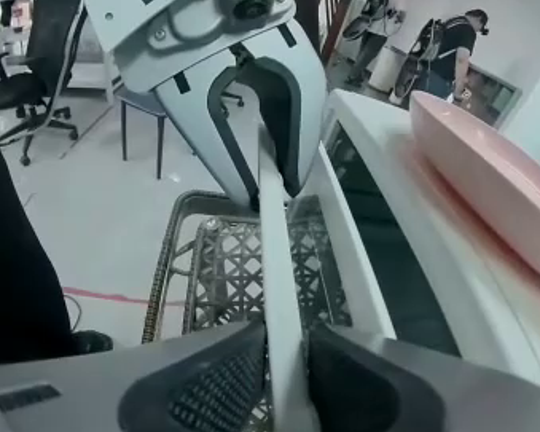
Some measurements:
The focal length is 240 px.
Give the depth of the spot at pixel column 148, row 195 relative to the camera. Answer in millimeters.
roughly 1280 mm
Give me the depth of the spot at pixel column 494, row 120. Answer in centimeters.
roughly 182.1 cm
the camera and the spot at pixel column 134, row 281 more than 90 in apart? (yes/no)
no
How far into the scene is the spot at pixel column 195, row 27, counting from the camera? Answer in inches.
roughly 4.5 in
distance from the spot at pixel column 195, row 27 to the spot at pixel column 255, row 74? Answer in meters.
roughly 0.056 m
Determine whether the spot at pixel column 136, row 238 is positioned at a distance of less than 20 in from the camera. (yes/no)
no
